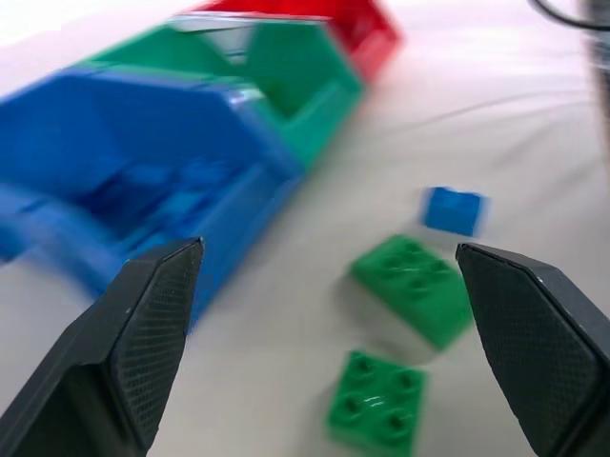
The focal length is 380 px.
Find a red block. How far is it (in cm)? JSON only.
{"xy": [360, 26], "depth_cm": 37.1}
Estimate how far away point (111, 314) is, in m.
0.063
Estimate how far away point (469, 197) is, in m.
0.215
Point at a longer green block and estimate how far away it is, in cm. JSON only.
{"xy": [306, 116], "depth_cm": 23.8}
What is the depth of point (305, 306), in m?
0.193
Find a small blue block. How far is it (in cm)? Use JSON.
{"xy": [452, 211], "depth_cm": 21.3}
